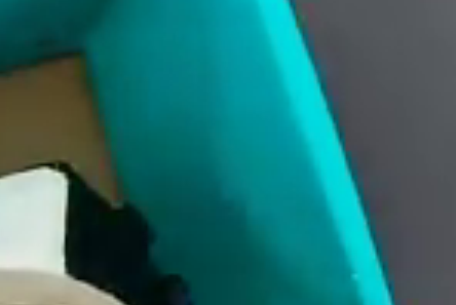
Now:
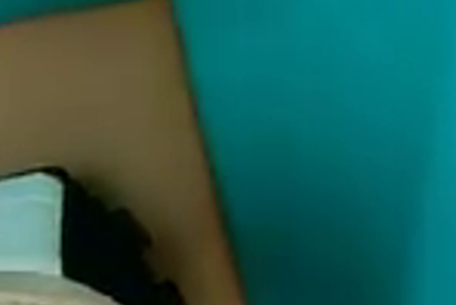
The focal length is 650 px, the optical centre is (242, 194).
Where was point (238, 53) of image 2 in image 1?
[124, 96]
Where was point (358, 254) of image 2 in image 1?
[198, 216]
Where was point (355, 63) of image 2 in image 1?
[178, 96]
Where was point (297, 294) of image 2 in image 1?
[174, 255]
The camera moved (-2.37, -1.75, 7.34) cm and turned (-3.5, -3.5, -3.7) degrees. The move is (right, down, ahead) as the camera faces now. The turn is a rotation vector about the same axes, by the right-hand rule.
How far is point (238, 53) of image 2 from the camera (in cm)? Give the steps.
Match in image 1: (124, 96)
Lens distortion: small
Without the rotation = (124, 96) rotated by (3.5, 3.5, 3.7) degrees = (171, 50)
Disparity in x = 171 − 238 = -67 px
Pixels from centre = 171 − 242 = -71 px
Depth = (focal length × move right − pixels from centre × move ahead) / disparity = (650 × (-2.37) − (-71) × 7.34) / (-67) = (-1540.5 − (-521.14)) / (-67) = -1019.36 / (-67) = 15.2 cm
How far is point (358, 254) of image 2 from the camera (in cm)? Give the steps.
Match in image 1: (198, 216)
Lens distortion: small
Without the rotation = (198, 216) rotated by (3.5, 3.5, 3.7) degrees = (238, 175)
Disparity in x = 238 − 358 = -120 px
Pixels from centre = 238 − 242 = -4 px
Depth = (focal length × move right − pixels from centre × move ahead) / disparity = (650 × (-2.37) − (-4) × 7.34) / (-120) = (-1540.5 − (-29.36)) / (-120) = -1511.14 / (-120) = 12.6 cm
